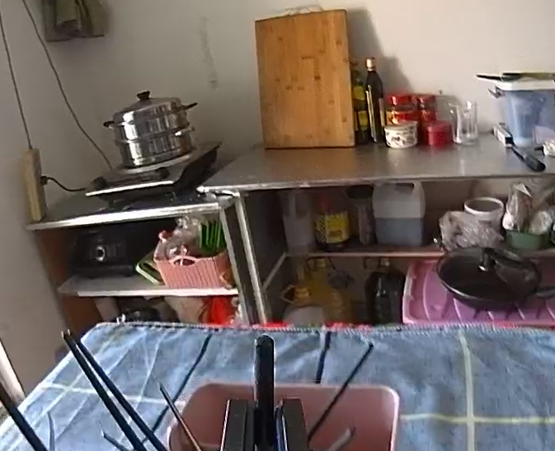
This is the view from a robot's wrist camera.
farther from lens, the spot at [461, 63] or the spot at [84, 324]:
the spot at [84, 324]
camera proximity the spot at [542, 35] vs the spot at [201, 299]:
the spot at [542, 35]
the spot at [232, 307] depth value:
1.68 m
